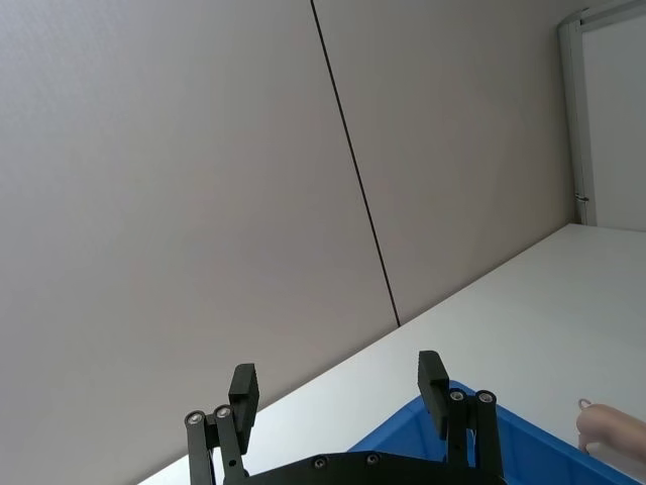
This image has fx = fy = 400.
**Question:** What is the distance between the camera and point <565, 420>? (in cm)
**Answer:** 37.5

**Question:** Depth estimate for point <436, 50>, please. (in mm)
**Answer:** 560

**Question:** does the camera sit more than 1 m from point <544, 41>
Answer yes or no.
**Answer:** No

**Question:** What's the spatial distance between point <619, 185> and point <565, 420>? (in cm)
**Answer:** 46.2

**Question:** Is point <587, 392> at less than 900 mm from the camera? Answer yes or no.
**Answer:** Yes

